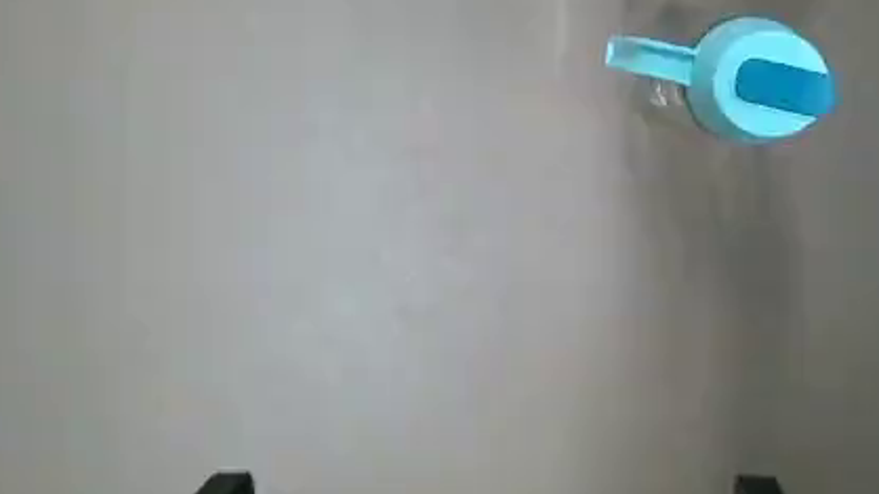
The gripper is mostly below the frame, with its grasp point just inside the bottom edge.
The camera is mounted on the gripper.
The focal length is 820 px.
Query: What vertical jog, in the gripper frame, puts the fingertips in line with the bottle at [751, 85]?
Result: A correction of 0.088 metres up.
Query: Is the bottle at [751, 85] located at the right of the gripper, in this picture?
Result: Yes
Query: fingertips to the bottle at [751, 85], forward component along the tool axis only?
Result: 0.264 metres ahead.
